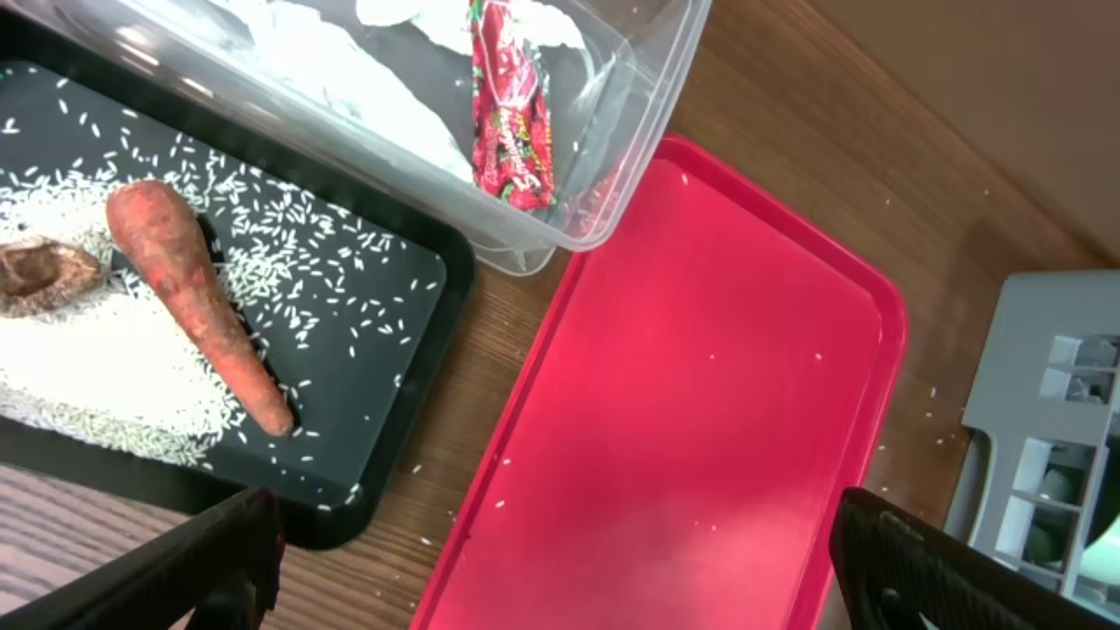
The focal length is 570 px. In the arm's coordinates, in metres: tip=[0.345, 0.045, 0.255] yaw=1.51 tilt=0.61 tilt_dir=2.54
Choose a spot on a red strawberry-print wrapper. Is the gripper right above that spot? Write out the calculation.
Red strawberry-print wrapper: at (511, 158)
Going straight down, the gripper lands at: (410, 396)
Gap right in the picture ~ 0.058 m
Gap up in the picture ~ 0.148 m
Picture right, in the arm's axes = (cos(yaw), sin(yaw)) = (cos(1.51), sin(1.51)) = (0.061, 0.998)
Picture up, in the arm's axes = (-sin(yaw), cos(yaw)) = (-0.998, 0.061)
Move = gap right * picture right + gap up * picture up = 0.058 * (0.061, 0.998) + 0.148 * (-0.998, 0.061) = (-0.144, 0.067) m
Goal = tip + move = (0.345, 0.045) + (-0.144, 0.067) = (0.201, 0.112) m
Distance to move = sqrt((-0.144)**2 + 0.067**2) = 0.159 m
Lined up (within 0.02 m)? 0.159 >= 0.02, so no
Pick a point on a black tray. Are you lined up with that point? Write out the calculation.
Black tray: at (359, 412)
Going straight down, the gripper lands at: (410, 396)
Gap right in the picture ~ -0.027 m
Gap up in the picture ~ -0.010 m
Picture right, in the arm's axes = (cos(yaw), sin(yaw)) = (cos(1.51), sin(1.51)) = (0.061, 0.998)
Picture up, in the arm's axes = (-sin(yaw), cos(yaw)) = (-0.998, 0.061)
Move = gap right * picture right + gap up * picture up = -0.027 * (0.061, 0.998) + (-0.010) * (-0.998, 0.061) = (0.008, -0.028) m
Goal = tip + move = (0.345, 0.045) + (0.008, -0.028) = (0.353, 0.017) m
Distance to move = sqrt(0.008**2 + (-0.028)**2) = 0.029 m
Lined up (within 0.02 m)? 0.029 >= 0.02, so no
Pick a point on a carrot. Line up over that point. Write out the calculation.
Carrot: at (153, 224)
Going straight down, the gripper lands at: (410, 396)
Gap right in the picture ~ -0.125 m
Gap up in the picture ~ 0.087 m
Picture right, in the arm's axes = (cos(yaw), sin(yaw)) = (cos(1.51), sin(1.51)) = (0.061, 0.998)
Picture up, in the arm's axes = (-sin(yaw), cos(yaw)) = (-0.998, 0.061)
Move = gap right * picture right + gap up * picture up = -0.125 * (0.061, 0.998) + 0.087 * (-0.998, 0.061) = (-0.094, -0.119) m
Goal = tip + move = (0.345, 0.045) + (-0.094, -0.119) = (0.251, -0.074) m
Distance to move = sqrt((-0.094)**2 + (-0.119)**2) = 0.152 m
Lined up to begin with (within 0.02 m)? 0.152 >= 0.02, so no
